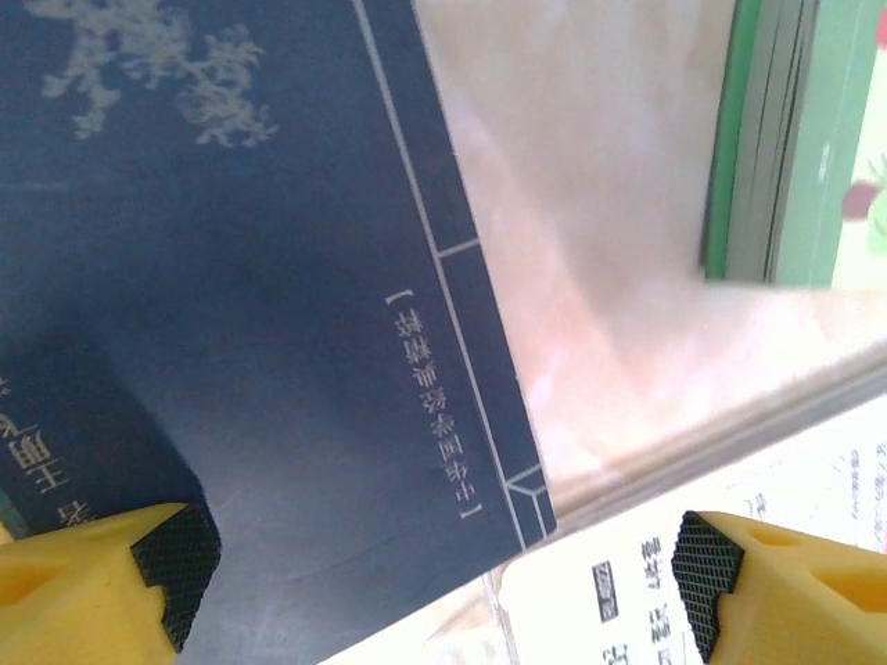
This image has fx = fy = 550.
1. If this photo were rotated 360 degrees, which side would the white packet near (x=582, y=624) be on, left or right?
Right.
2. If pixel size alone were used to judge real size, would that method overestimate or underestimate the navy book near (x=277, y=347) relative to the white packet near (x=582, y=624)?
Overestimate.
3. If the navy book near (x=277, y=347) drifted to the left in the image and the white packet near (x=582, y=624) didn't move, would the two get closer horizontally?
No.
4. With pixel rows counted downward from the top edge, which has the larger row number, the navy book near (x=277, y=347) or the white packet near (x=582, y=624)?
The white packet.
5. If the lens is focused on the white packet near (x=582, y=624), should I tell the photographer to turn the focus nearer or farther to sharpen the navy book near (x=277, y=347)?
Nearer.
